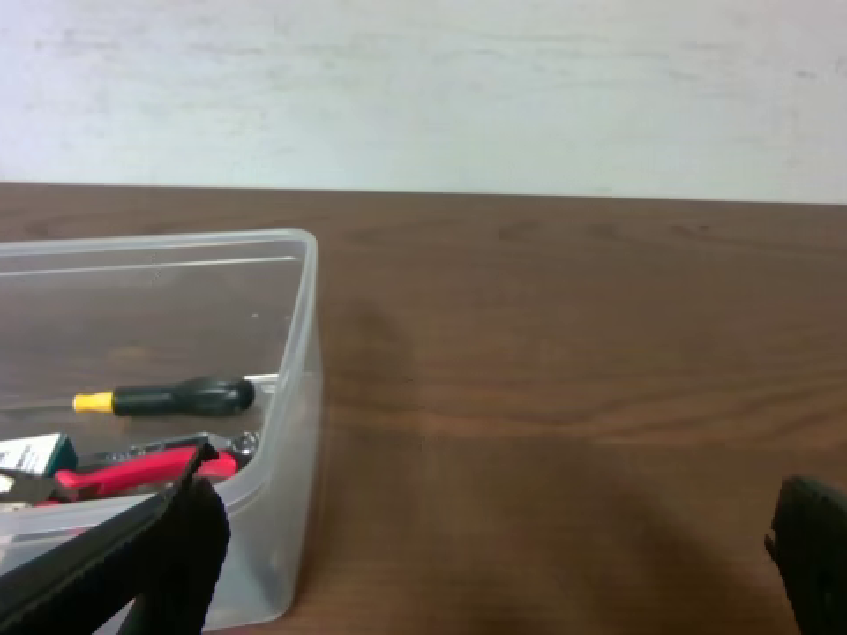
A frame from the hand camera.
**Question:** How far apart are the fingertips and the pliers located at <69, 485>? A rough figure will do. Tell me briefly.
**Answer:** roughly 243 mm

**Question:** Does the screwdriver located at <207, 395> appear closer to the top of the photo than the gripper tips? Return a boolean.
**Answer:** True.

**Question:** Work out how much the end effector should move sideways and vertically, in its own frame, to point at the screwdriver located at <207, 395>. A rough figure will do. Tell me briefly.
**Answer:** Go 166 mm to the left and 107 mm down.

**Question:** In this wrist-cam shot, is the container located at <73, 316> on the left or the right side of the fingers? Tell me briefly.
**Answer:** For the container located at <73, 316>, it's left.

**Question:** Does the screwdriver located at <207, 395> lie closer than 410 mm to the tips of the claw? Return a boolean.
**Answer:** true

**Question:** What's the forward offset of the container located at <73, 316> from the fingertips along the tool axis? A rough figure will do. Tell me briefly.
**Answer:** Roughly 218 mm ahead of the tips.

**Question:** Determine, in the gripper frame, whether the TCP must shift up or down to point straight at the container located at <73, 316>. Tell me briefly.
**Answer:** Move down.

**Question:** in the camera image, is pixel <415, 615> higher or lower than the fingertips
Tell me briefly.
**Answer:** In the camera image, pixel <415, 615> appears lower than the fingertips.

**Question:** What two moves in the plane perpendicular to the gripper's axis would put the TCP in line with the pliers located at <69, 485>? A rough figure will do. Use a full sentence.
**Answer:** The gripper should go 186 mm to the left and 99 mm down.

